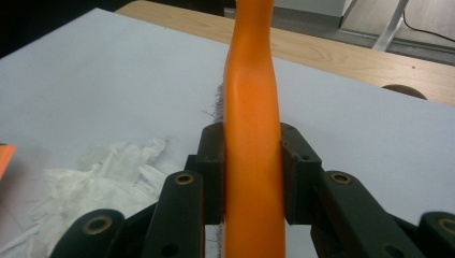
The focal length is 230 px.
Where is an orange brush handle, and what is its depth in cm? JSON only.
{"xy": [253, 194], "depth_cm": 8.2}
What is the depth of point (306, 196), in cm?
7.7
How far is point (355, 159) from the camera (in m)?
0.199
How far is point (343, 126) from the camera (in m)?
0.222
